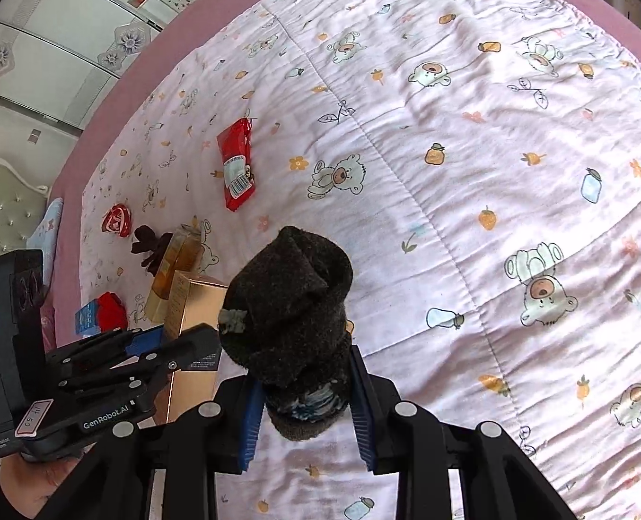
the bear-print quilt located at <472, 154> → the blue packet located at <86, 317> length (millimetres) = 585
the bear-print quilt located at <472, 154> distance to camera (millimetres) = 186
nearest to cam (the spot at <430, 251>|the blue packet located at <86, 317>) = spot at <430, 251>
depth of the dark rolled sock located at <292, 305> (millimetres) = 91
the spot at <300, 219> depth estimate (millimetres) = 246
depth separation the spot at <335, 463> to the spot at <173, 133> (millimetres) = 234
